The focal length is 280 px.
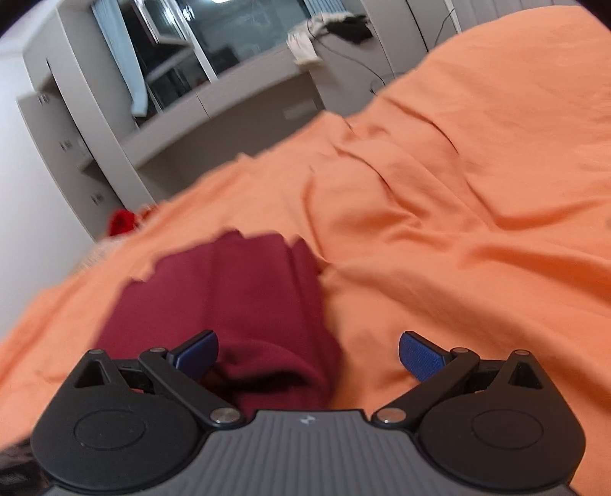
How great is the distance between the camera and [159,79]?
1.869m

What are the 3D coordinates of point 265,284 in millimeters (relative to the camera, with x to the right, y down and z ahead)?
(-33, 12, 206)

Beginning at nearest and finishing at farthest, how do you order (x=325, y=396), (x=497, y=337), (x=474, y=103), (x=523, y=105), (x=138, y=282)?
(x=497, y=337), (x=325, y=396), (x=523, y=105), (x=474, y=103), (x=138, y=282)

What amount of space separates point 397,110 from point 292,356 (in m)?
0.385

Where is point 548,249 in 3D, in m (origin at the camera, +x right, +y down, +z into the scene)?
(0.140, -0.011, 0.123)

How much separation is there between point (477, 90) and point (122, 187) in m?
2.225

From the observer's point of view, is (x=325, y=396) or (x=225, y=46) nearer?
(x=325, y=396)

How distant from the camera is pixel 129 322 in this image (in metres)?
0.249

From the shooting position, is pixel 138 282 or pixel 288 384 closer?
pixel 288 384

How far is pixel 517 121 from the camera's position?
0.208 metres

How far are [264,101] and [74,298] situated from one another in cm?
193.5

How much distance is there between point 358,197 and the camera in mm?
267

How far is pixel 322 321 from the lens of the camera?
17.6cm

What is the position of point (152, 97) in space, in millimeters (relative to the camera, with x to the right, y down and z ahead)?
(-1310, -1424, 1777)

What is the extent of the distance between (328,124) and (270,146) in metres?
1.856

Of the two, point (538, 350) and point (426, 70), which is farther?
point (426, 70)

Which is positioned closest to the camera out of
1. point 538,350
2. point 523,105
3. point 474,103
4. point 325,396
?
point 538,350

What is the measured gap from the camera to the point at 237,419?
55 mm

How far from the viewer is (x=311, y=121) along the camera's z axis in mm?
1990

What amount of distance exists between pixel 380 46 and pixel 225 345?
5.830ft

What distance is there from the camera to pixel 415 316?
158 millimetres

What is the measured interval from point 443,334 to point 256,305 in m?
0.123

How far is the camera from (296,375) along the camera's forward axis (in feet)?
0.491
